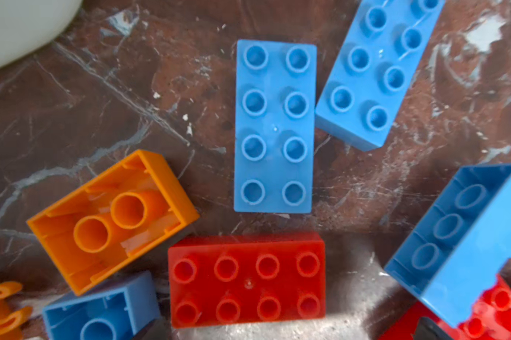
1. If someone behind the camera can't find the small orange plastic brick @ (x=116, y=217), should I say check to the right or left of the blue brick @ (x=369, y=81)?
Left.
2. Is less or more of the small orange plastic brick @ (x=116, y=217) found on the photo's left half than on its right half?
More.
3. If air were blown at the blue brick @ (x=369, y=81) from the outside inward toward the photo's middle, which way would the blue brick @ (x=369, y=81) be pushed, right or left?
Left.
